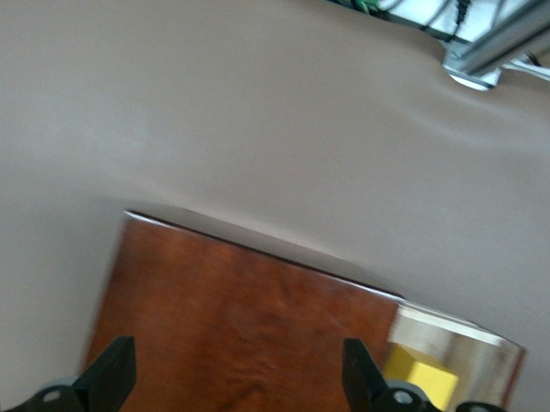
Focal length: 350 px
For a straight-on approach to the block seen at (419, 376), shift the end effector seventeen centimetres right and eleven centimetres down.
To be level with the block seen at (419, 376), the gripper must still advance nineteen centimetres.
